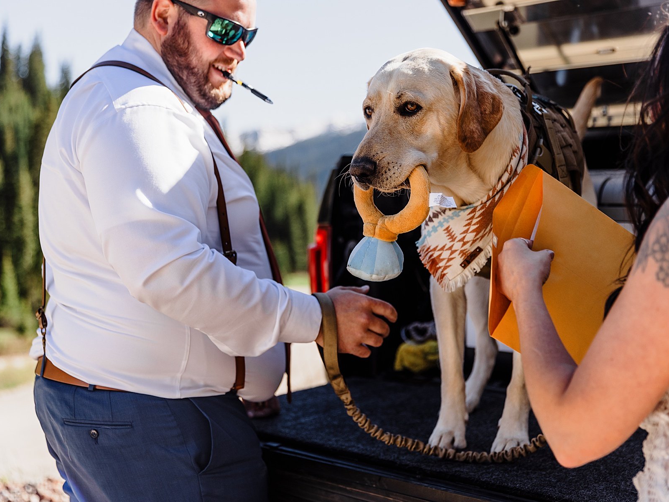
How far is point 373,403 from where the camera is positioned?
116 inches

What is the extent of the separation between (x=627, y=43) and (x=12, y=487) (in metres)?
4.21

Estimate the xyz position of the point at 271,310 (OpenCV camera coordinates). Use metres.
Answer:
(-0.18, 0.17, 1.82)

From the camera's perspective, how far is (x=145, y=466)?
185cm

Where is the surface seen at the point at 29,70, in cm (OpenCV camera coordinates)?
(-432, -255, 902)

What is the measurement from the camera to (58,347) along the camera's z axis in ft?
6.51

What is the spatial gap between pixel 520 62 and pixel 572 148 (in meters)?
1.25

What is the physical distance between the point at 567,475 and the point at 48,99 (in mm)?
8699

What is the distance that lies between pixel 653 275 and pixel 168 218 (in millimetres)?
1168

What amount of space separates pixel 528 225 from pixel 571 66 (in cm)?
228

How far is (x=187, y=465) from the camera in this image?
1878mm

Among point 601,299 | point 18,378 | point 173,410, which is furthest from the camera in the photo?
point 18,378

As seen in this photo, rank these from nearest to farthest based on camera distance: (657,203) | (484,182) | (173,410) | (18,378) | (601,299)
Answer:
(657,203), (601,299), (173,410), (484,182), (18,378)

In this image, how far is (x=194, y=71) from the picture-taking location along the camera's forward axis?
227cm

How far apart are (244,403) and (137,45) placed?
1.55 metres

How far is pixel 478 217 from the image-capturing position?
225cm

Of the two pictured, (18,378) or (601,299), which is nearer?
(601,299)

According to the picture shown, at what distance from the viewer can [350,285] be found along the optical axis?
3350 millimetres

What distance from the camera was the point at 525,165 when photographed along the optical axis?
2.26 metres

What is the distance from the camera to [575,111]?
10.4 feet

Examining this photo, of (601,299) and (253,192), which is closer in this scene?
(601,299)

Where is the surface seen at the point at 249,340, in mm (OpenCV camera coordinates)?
(-243, 256, 1823)

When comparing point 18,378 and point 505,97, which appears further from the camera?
point 18,378
